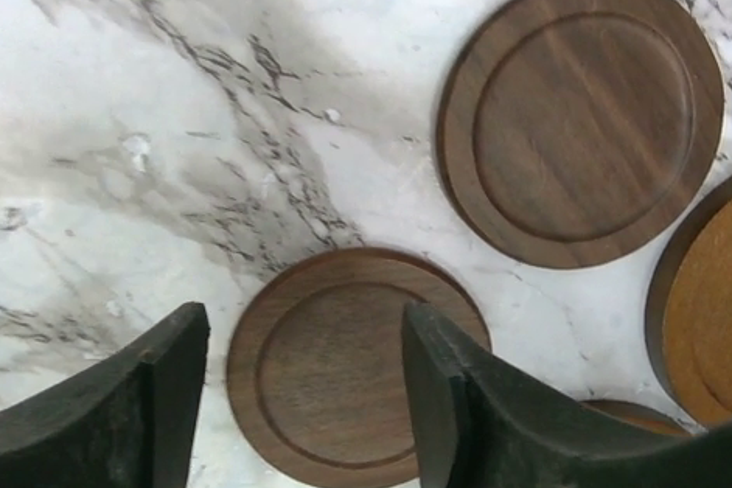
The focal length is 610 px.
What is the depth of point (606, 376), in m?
0.218
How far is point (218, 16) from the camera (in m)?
0.176
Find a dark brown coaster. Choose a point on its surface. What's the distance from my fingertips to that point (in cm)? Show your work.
Where the fingertips would meet: pixel (304, 312), depth ~ 14.9 cm
Dark brown coaster: pixel (580, 125), depth ~ 18.7 cm
Forward = object depth - fingertip depth = 18.7 - 14.9 = 3.8 cm
Right of the fingertips ~ 8.3 cm
Down from the fingertips ~ -5.3 cm
Total distance = sqrt(forward**2 + right**2 + down**2) = sqrt(3.8**2 + 8.3**2 + (-5.3)**2) = 10.6 cm
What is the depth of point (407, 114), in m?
0.188
